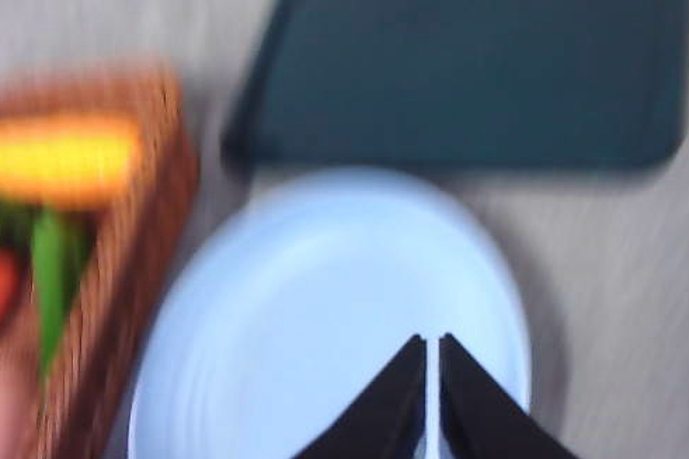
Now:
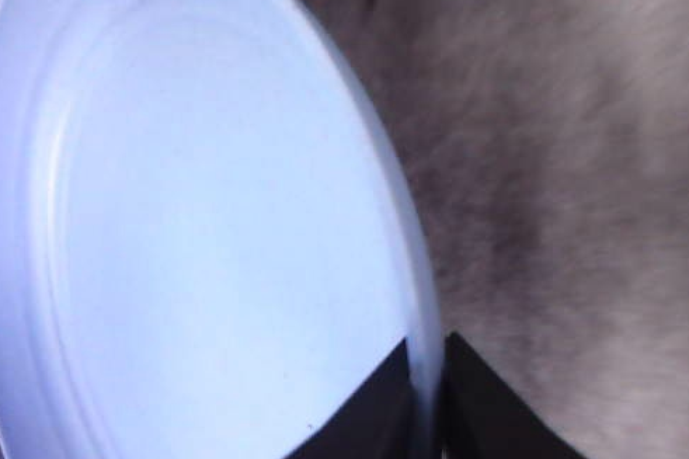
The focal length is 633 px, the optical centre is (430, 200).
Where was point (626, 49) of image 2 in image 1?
[646, 250]
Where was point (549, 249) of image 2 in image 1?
[593, 364]
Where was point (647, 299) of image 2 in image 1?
[656, 400]
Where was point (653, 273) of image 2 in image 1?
[660, 382]
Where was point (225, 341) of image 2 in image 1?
hidden
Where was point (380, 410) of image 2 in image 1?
on the gripper
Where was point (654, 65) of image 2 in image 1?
[662, 260]
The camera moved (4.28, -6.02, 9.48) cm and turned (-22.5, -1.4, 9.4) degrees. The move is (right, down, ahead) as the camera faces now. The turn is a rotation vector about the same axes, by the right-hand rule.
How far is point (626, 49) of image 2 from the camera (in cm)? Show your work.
In image 1: (646, 250)
Lens distortion: small
With the camera's turn undone = (646, 250) rotated by (22.5, 1.4, -9.4) degrees = (661, -46)
Shift in y = -46 - 49 = -95 px
Pixels from centre = -46 - 200 = -246 px
Depth = (focal length · move down - pixels from centre · move ahead) / shift = (633 · (-6.02) - (-246) · 9.48) / (-95) = (-3810.66 - (-2332.08)) / (-95) = -1478.58 / (-95) = 15.6 cm
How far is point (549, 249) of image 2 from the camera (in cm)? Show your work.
In image 1: (593, 364)
Lens distortion: small
With the camera's turn undone = (593, 364) rotated by (22.5, 1.4, -9.4) degrees = (611, 83)
Shift in y = 83 - 249 = -166 px
Pixels from centre = 83 - 200 = -117 px
Depth = (focal length · move down - pixels from centre · move ahead) / shift = (633 · (-6.02) - (-117) · 9.48) / (-166) = (-3810.66 - (-1109.16)) / (-166) = -2701.5 / (-166) = 16.3 cm
